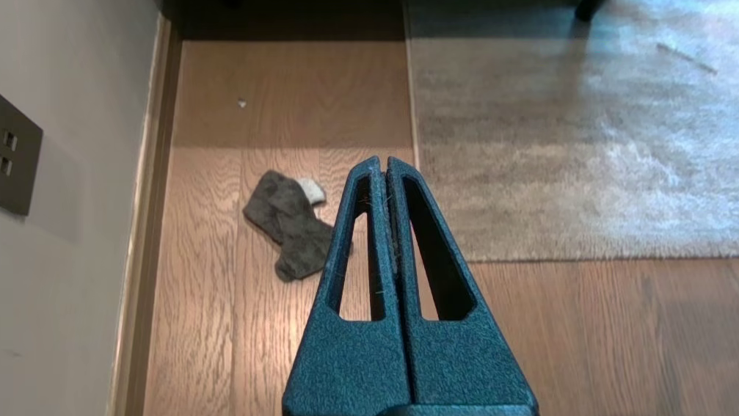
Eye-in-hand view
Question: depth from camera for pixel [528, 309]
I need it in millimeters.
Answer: Looks like 735 millimeters.

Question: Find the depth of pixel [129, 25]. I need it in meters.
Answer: 0.636 meters from the camera.

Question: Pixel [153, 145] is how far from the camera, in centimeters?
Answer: Depth: 70.7 centimeters.

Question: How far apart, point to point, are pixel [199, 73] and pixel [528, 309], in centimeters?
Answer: approx 66.3 centimeters

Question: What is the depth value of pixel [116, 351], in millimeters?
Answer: 594 millimeters.

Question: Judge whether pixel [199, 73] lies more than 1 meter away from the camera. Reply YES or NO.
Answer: NO

